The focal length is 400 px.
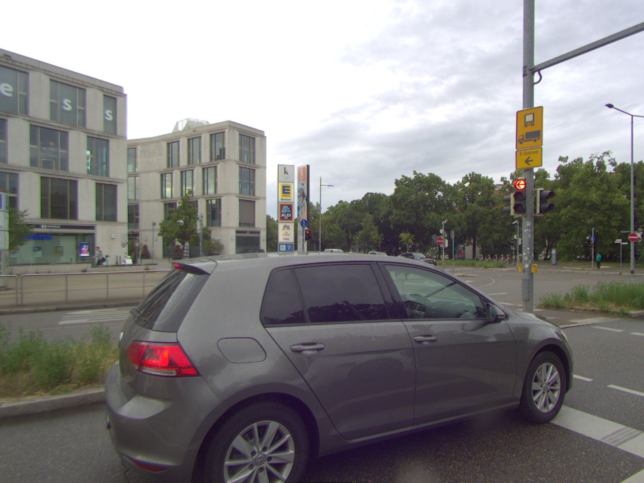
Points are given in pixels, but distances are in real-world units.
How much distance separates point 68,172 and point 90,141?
11.7 feet

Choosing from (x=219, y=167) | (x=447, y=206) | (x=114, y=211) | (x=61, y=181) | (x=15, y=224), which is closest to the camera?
(x=15, y=224)

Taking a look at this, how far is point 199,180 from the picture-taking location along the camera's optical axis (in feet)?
168

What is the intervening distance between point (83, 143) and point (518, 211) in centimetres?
6075

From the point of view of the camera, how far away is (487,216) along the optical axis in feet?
182

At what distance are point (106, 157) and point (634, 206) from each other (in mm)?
60924

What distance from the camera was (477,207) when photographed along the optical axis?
58.3m

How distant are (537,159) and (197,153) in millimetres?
48343

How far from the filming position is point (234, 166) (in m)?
49.5

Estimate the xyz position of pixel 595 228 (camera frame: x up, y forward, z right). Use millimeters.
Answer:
(1528, 45758, 32319)

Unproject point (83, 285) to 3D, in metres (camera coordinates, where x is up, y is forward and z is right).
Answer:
(-1.78, 17.09, -10.04)

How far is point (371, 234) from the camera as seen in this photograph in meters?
57.3

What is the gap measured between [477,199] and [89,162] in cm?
5238

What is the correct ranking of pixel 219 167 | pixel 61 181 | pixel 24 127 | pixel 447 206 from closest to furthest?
pixel 24 127 → pixel 61 181 → pixel 219 167 → pixel 447 206

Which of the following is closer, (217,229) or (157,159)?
(217,229)

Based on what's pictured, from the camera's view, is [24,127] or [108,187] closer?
[24,127]

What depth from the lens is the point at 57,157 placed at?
1681 inches

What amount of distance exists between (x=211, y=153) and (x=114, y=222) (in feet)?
53.8

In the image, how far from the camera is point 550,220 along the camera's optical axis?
53458 mm

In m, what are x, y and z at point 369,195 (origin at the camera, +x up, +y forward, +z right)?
(8.02, 71.43, 8.65)

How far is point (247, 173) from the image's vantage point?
5167 cm

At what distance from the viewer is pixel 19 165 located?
32.3 m

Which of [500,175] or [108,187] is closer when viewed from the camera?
[108,187]
